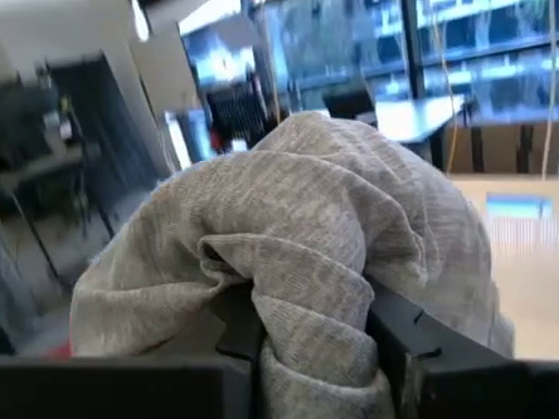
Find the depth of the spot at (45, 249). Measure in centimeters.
roughly 348.3 centimeters
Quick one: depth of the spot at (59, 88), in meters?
roughly 3.731 meters
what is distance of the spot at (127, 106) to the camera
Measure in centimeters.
roughly 430.1 centimeters
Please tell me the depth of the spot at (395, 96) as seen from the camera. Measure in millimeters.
roughly 3492 millimeters
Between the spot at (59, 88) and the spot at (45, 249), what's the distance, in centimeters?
roughly 153.0 centimeters
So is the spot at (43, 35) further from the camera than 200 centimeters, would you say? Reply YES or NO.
YES
